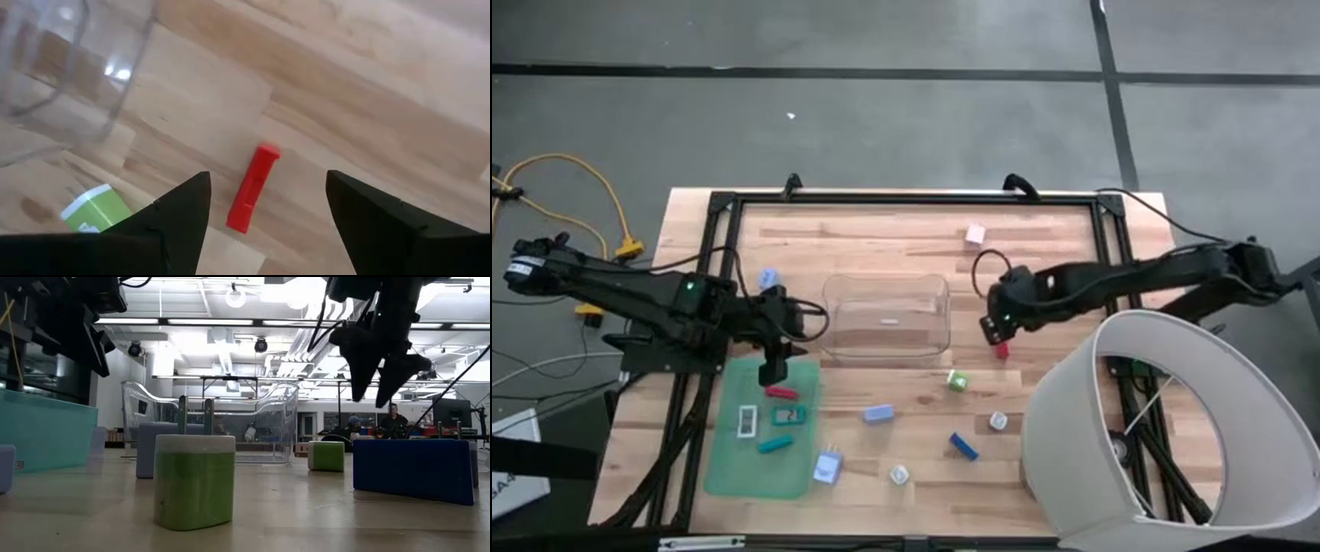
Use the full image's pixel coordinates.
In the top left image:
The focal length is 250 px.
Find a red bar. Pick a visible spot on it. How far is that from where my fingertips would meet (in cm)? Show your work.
Where the fingertips would meet: pixel (274, 180), depth ≈ 10.9 cm
Red bar: pixel (252, 188), depth ≈ 16.5 cm
Forward = object depth - fingertip depth = 16.5 - 10.9 = 5.6 cm
Right of the fingertips ≈ -0.9 cm
Down from the fingertips ≈ 1.5 cm
Distance = √(forward² + right² + down²) = √(5.6² + (-0.9)² + 1.5²) = 5.9 cm
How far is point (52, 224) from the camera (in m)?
0.228
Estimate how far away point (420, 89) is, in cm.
18.1
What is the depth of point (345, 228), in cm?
9.1
